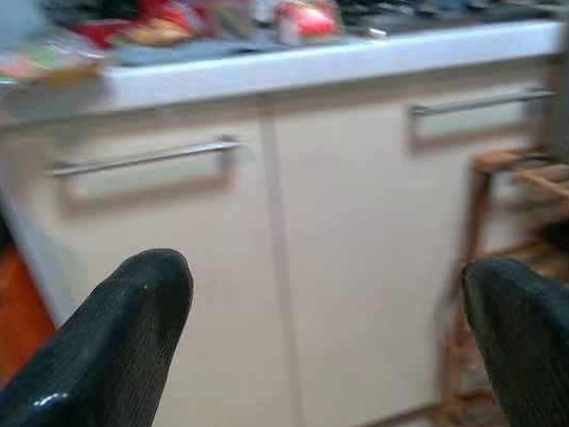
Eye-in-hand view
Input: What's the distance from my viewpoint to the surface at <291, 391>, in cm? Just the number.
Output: 76.8
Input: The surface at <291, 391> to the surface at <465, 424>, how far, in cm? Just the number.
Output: 37.0
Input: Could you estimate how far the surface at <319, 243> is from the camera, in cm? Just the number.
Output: 63.6
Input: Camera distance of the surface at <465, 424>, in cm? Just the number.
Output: 83.4
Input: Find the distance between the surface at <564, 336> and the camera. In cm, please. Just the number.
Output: 6.5
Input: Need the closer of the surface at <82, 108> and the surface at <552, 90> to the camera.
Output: surface at <82, 108>
